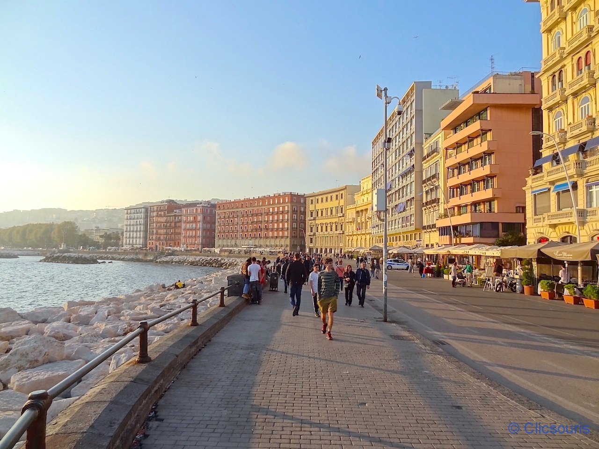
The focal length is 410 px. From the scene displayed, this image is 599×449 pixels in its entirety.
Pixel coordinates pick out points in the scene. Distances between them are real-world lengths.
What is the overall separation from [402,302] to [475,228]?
1074 inches

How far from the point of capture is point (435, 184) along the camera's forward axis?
5009 cm

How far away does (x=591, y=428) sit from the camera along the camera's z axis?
4715mm

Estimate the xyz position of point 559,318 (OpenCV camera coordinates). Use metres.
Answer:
(8.93, 3.24, 14.21)

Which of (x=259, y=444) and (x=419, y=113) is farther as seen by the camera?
(x=419, y=113)

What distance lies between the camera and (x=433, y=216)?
53281mm

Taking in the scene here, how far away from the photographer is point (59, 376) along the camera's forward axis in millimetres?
6727

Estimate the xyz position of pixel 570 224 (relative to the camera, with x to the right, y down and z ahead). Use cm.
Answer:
(1622, -1, 2473)

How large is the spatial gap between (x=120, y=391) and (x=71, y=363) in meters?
4.72

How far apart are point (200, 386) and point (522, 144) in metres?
42.5

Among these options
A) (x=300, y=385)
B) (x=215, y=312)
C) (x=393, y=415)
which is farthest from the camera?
(x=215, y=312)

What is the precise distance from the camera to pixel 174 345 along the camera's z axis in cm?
655

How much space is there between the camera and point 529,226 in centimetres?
2920

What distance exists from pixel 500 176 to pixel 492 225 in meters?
4.79

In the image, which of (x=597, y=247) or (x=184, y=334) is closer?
(x=184, y=334)

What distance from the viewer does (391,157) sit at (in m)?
73.5

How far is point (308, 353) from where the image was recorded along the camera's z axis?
750cm

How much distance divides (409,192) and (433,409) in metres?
60.4

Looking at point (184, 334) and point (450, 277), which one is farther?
point (450, 277)

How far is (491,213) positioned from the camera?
3972 centimetres

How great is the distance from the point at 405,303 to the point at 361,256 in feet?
190

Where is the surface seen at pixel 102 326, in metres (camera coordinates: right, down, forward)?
(-6.01, 3.12, 12.63)

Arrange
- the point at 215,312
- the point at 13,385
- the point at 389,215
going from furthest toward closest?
the point at 389,215 → the point at 215,312 → the point at 13,385
